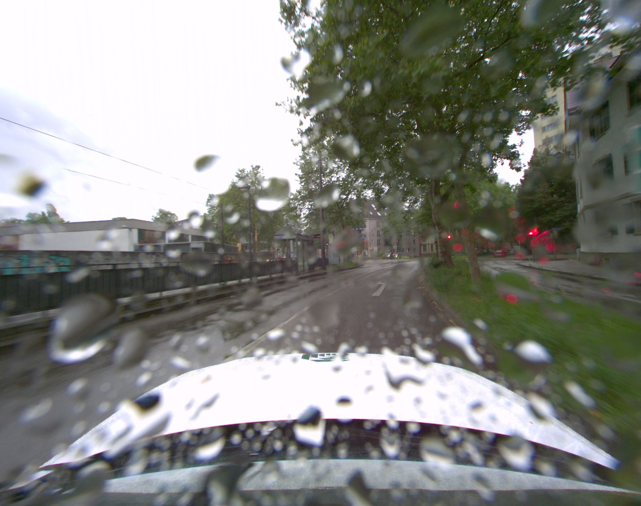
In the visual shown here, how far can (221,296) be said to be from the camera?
9.90 m

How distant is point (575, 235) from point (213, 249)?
26.0 metres

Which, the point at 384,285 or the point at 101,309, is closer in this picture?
the point at 101,309

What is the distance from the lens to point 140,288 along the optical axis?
774 centimetres

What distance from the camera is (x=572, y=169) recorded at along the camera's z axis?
281 centimetres

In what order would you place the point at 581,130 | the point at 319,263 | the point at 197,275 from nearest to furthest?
the point at 581,130 < the point at 197,275 < the point at 319,263

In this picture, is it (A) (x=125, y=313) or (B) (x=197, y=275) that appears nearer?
(A) (x=125, y=313)

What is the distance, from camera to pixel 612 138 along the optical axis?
8.80 feet

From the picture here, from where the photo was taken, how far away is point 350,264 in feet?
106

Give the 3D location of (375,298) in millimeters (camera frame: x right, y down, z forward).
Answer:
(1579, 1290, 8363)

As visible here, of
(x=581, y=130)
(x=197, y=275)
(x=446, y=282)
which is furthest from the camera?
(x=197, y=275)

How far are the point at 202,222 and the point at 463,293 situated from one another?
55.9 m

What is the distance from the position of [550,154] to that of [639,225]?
17.7 m

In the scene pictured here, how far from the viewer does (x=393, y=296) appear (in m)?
8.46

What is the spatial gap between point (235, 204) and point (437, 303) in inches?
1803

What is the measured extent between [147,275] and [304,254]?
1291 centimetres

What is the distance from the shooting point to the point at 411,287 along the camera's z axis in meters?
10.5

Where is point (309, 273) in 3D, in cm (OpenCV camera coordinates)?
(-77, 134, 1936)

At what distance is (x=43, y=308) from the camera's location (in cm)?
605

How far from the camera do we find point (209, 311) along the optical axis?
34.0 feet

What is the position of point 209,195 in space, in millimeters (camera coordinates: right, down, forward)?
(-22843, -11763, 58748)

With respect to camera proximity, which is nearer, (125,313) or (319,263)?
(125,313)

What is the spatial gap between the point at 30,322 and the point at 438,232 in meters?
15.7
